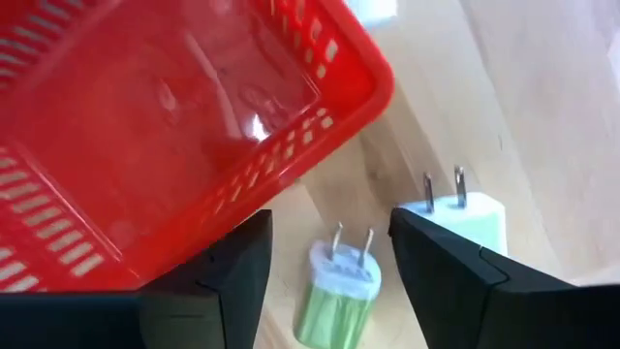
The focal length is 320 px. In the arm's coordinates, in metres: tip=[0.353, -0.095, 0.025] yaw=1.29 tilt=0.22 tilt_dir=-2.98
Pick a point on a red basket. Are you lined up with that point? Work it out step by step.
Red basket: at (166, 115)
Going straight down, the gripper lands at: (339, 201)
Offset right in the picture ≈ -0.078 m
Offset up in the picture ≈ 0.038 m
Picture right, in the arm's axes = (cos(yaw), sin(yaw)) = (cos(1.29), sin(1.29)) = (0.277, 0.961)
Picture up, in the arm's axes = (-sin(yaw), cos(yaw)) = (-0.961, 0.277)
Move = offset right × picture right + offset up × picture up = -0.078 × (0.277, 0.961) + 0.038 × (-0.961, 0.277) = (-0.058, -0.064) m
New position = tip + move = (0.353, -0.095) + (-0.058, -0.064) = (0.295, -0.159) m
Distance to move = √((-0.058)² + (-0.064)²) = 0.086 m
Lined up (within 0.02 m)? 0.086 ≥ 0.02, so no
